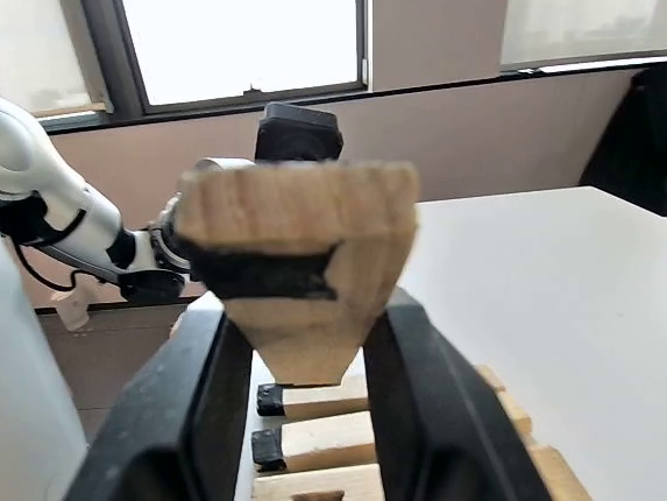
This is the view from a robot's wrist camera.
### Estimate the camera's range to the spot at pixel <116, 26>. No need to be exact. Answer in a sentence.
The camera sees the spot at pixel <116, 26> at a depth of 1202 mm.

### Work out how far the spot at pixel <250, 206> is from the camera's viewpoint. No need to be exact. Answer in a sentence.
As far as I can tell, the spot at pixel <250, 206> is 51 mm from the camera.

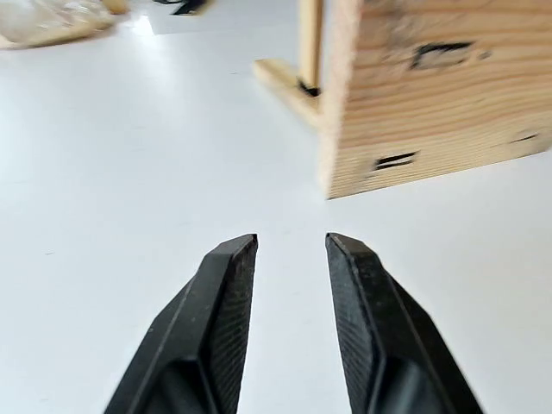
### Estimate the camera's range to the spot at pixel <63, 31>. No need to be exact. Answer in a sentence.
The camera sees the spot at pixel <63, 31> at a depth of 385 mm.

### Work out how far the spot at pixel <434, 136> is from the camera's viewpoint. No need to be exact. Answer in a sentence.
As far as I can tell, the spot at pixel <434, 136> is 205 mm from the camera.

